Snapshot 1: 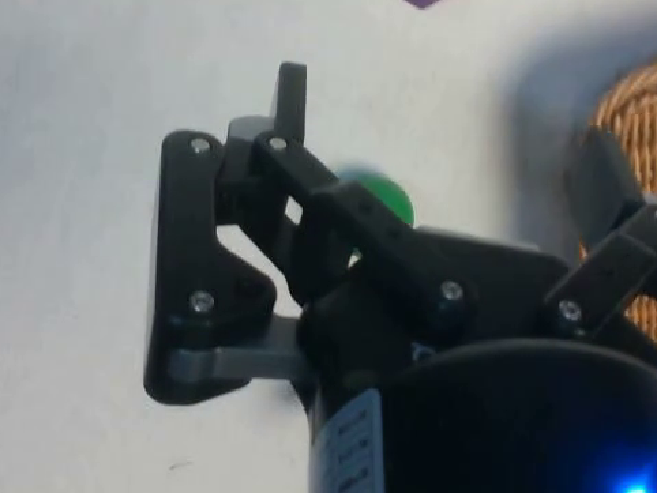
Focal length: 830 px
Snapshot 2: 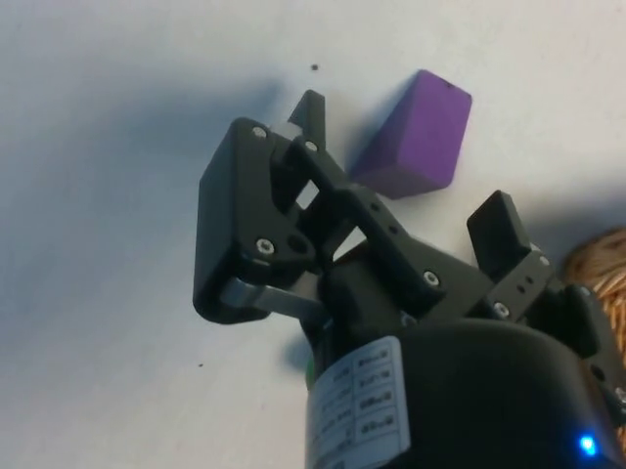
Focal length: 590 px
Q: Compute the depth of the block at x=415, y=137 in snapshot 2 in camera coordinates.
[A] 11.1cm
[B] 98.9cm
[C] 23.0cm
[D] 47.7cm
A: C
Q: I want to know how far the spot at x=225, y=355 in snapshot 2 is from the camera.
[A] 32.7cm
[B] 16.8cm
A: A
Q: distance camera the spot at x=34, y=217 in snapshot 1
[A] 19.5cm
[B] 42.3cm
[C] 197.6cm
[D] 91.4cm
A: B
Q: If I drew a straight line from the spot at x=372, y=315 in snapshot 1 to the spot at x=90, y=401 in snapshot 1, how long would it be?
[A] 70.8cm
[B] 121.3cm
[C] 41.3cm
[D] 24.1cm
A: C
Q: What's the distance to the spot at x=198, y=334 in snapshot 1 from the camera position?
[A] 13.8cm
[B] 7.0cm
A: A
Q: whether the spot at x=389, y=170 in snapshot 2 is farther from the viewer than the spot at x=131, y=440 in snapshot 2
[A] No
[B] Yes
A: A
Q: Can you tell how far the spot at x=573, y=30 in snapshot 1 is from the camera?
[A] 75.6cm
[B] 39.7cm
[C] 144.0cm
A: B
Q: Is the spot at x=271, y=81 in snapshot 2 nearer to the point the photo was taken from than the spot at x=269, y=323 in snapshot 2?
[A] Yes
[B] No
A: A
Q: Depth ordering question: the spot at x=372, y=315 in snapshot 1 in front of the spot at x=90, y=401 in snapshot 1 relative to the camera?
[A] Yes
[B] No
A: A
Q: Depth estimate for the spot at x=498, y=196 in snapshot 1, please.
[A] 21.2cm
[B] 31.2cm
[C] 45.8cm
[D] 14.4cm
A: C
